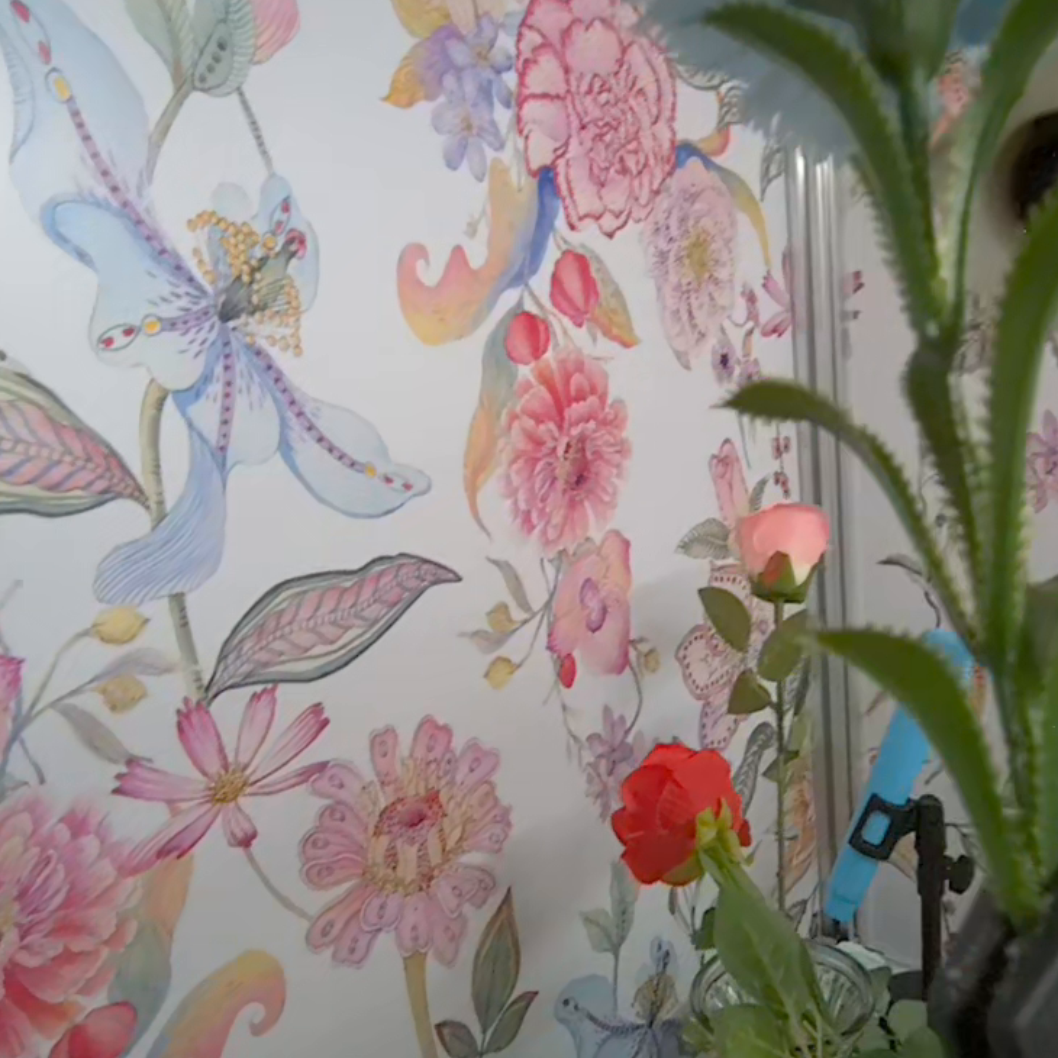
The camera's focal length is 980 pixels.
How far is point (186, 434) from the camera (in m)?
0.450
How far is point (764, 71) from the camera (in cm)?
11.9
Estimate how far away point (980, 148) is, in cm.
11.8
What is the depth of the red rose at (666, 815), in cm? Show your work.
True size ≈ 6.8 cm
Endpoints: (615, 831), (738, 795)
Size in pixels = √((738 - 615)² + (831 - 795)²) = 128 px
Depth = focal length × true size / size in pixels = 980 × 6.8 / 128 = 52.1 cm
